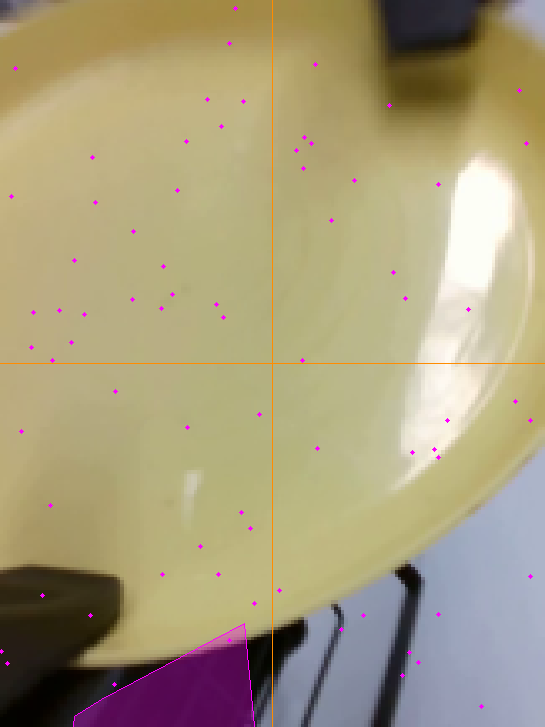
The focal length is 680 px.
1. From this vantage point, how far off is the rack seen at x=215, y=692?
roughly 372 millimetres
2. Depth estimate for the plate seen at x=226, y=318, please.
roughly 160 millimetres
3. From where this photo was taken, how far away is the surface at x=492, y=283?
roughly 141 millimetres
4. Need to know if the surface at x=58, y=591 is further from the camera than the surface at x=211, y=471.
no
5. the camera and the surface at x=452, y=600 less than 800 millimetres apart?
yes
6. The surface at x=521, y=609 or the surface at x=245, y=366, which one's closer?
the surface at x=245, y=366
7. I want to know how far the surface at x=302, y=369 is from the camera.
roughly 148 millimetres
